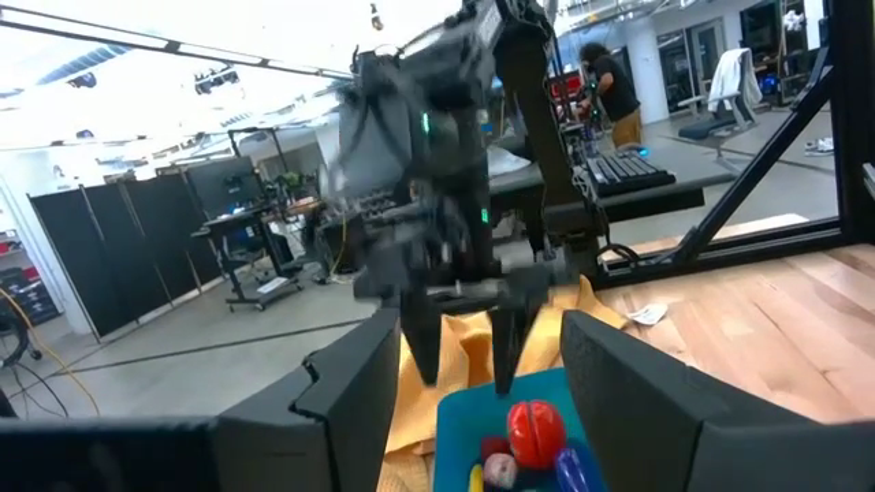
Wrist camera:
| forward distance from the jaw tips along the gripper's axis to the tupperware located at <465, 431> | 0.22 metres |
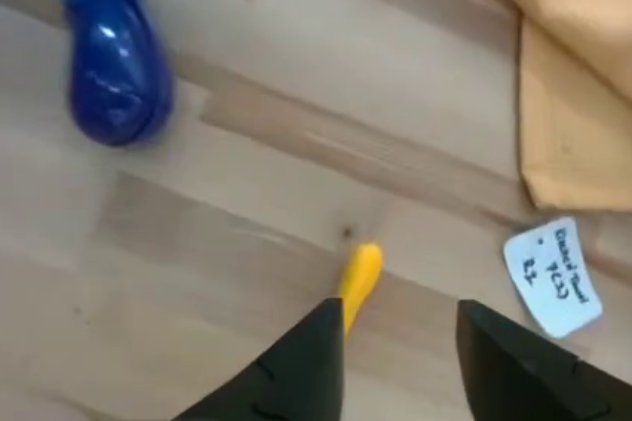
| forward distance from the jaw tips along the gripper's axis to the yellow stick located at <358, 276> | 0.08 metres |
